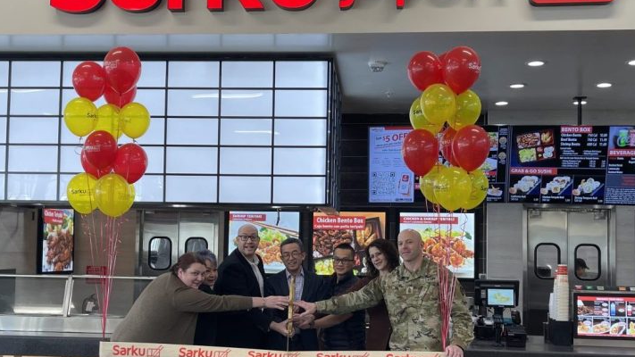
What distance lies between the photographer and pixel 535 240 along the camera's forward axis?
31.1 ft

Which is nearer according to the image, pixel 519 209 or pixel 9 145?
pixel 9 145

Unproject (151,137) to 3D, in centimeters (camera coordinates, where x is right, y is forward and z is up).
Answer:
(-138, 613, 34)

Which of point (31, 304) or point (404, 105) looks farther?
point (404, 105)

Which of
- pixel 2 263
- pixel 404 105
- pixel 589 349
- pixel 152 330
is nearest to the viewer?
pixel 152 330

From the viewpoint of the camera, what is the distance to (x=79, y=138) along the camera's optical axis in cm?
612

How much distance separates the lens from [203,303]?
4.64 m

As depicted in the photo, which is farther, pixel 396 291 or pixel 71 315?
pixel 71 315

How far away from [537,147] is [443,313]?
4.20 meters

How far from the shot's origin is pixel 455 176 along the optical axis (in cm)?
474

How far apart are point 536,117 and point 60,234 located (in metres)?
6.21

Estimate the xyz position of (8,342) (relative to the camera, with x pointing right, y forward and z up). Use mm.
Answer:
(-2390, 5743, -1266)

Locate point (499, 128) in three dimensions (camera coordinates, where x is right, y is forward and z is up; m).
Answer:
(2.07, 8.40, 0.56)

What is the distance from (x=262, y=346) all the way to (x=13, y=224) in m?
3.55

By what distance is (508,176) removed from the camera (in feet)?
27.8

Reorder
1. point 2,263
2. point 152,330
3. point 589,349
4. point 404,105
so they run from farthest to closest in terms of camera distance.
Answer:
point 404,105 → point 2,263 → point 589,349 → point 152,330

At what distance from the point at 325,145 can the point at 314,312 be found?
1.56m

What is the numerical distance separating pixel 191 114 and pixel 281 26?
48.0 inches

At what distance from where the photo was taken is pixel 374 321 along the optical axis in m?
5.05

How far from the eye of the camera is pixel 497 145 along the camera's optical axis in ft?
27.7

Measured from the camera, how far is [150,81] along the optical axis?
6.14 m

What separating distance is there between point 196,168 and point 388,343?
219 cm

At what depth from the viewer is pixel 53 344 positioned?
5.70 metres
